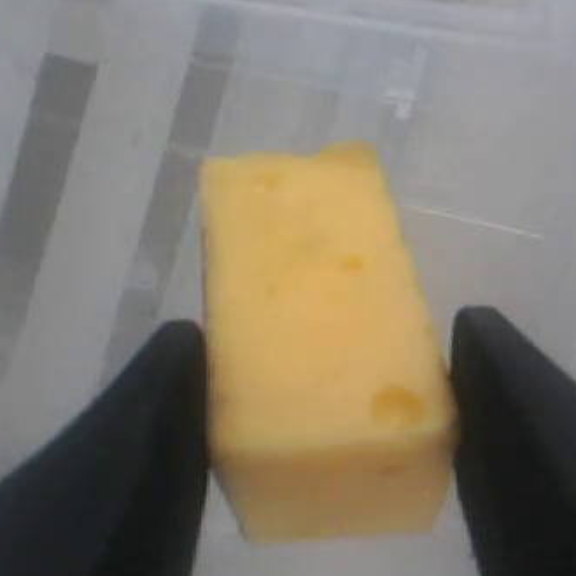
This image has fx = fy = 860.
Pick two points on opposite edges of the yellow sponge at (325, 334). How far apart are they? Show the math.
Physical size ≈ 6.6 cm
Edges: (312, 155), (340, 536)
Size in the image = sqrt((340 - 312)^2 + (536 - 155)^2) = 382 px
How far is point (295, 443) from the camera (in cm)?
11.2
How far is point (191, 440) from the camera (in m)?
0.11
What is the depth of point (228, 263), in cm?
13.7
